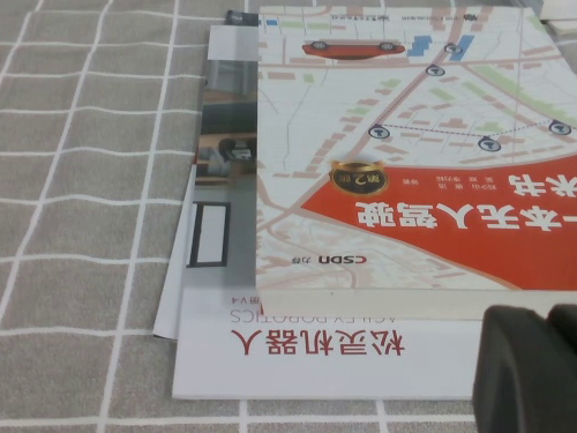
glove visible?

no

